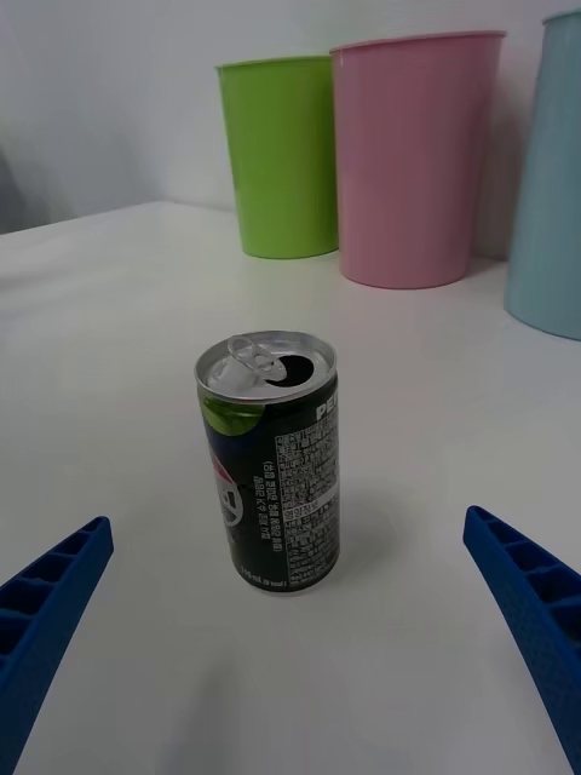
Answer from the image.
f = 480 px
Question: Let me know whether the can at (x=269, y=466) exceeds 0.02 metres in width.
Answer: yes

Question: Compute the real length of the can at (x=269, y=466). Give it in m.
Answer: 0.112

